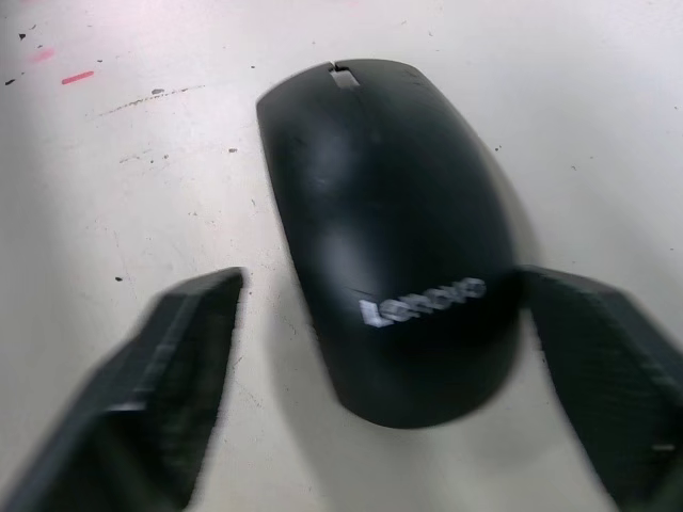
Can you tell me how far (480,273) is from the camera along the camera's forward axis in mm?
92

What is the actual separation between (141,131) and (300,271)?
0.087 metres

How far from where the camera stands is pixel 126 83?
0.510 ft

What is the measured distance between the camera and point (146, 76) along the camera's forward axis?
156 millimetres

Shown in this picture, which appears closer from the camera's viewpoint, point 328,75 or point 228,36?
point 328,75

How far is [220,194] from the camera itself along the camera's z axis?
0.133 m

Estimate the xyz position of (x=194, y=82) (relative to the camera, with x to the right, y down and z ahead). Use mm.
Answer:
(-54, -61, 154)

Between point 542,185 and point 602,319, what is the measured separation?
0.069m

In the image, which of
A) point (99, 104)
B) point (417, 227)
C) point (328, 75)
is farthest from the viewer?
point (99, 104)

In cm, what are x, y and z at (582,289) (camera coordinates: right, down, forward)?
(4.3, 0.8, 7.6)

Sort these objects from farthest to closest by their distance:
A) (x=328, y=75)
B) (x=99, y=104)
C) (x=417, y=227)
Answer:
(x=99, y=104), (x=328, y=75), (x=417, y=227)

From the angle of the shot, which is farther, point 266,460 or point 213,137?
point 213,137

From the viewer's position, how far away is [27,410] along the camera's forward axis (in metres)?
0.108

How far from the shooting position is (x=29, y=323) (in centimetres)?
11.8

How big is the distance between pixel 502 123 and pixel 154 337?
123 mm

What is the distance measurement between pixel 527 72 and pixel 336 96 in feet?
0.252

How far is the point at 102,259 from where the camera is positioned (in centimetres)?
12.5

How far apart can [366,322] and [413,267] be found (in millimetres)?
15

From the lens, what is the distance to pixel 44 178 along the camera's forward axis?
5.46 inches

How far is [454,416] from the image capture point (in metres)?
0.092

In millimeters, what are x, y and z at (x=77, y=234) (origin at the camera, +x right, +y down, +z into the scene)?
(-82, -4, 129)

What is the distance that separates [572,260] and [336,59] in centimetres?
10.6
